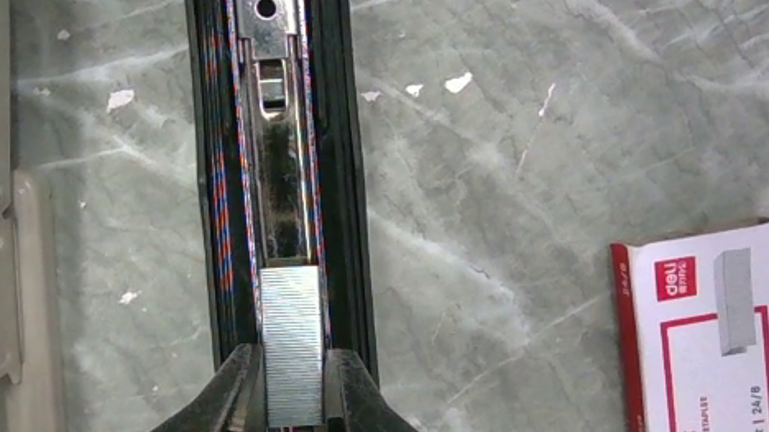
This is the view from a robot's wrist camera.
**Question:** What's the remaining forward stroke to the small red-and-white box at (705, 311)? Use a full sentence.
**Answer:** The small red-and-white box at (705, 311) lies ahead of the gripper tips, along the gripper axis, by 0.9 in.

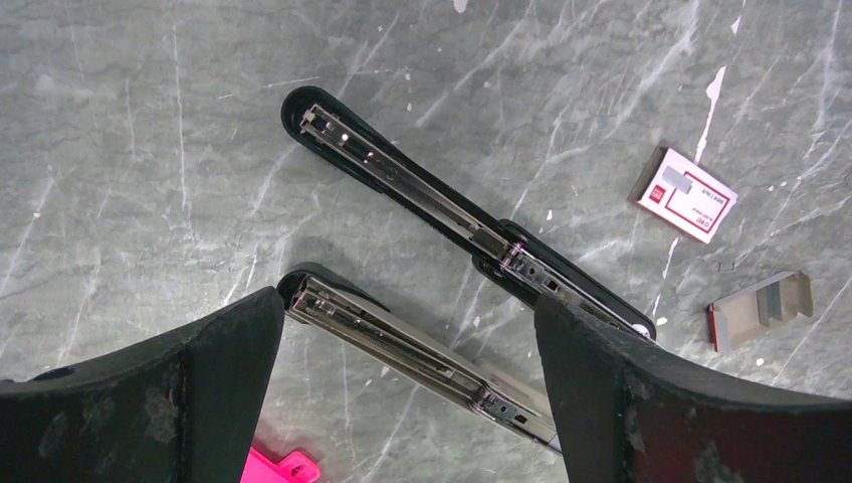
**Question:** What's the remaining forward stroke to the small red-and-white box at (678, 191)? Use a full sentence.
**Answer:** The small red-and-white box at (678, 191) lies ahead of the gripper tips, along the gripper axis, by 4.8 in.

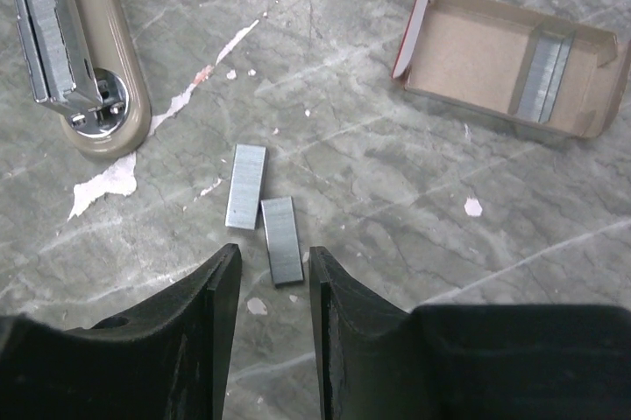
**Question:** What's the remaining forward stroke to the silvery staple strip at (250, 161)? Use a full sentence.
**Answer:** The silvery staple strip at (250, 161) lies ahead of the gripper tips, along the gripper axis, by 1.2 in.

